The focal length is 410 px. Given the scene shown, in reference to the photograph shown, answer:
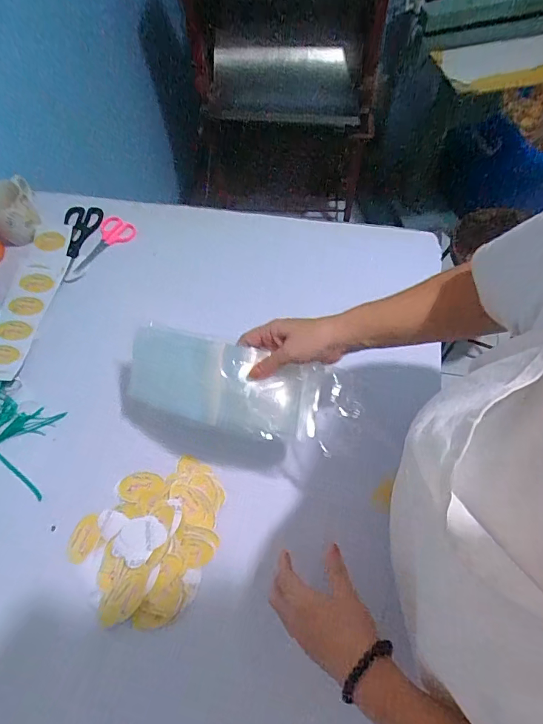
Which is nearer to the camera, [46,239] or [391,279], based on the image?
[46,239]

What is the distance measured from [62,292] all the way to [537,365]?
0.767m

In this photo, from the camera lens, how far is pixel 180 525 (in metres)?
0.561

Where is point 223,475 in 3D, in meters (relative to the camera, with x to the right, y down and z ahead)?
(-0.069, 0.163, 0.599)

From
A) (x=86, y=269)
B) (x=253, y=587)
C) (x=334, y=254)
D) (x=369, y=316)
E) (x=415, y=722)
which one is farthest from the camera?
(x=334, y=254)

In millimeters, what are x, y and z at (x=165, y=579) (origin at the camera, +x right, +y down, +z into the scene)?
(-136, 281, 534)

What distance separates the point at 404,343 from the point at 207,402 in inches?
9.51

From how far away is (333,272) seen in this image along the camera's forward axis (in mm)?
933

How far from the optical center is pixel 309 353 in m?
0.484

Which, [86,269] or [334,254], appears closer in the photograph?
[86,269]

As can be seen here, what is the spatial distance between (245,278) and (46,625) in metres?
0.688

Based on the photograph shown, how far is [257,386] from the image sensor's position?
49.6cm

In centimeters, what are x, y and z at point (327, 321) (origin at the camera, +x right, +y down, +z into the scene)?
(6.5, -4.7, 48.1)

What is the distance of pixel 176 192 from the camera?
792 mm

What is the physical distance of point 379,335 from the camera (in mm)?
471

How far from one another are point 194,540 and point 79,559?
15.4 centimetres

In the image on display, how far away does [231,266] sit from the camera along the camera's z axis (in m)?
0.893

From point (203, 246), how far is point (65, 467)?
1.607 ft

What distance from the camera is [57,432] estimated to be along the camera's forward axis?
645mm

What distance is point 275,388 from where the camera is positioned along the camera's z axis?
49.4 cm

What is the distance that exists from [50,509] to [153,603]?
20.5 cm

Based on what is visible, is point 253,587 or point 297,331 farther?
point 253,587

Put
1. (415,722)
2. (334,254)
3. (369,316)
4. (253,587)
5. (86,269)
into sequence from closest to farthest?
(415,722) < (369,316) < (253,587) < (86,269) < (334,254)
